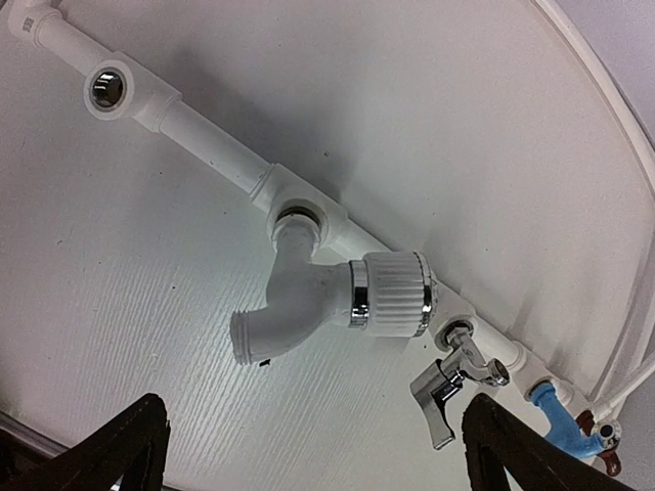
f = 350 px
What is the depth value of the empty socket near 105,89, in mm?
Roughly 170mm.
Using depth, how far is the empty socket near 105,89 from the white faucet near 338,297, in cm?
Around 18.1cm.
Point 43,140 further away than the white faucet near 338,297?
yep
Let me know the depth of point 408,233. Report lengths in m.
About 0.290m from the camera.
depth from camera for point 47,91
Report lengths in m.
Depth: 0.201m.
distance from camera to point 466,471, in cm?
It's roughly 34.2cm from the lens.
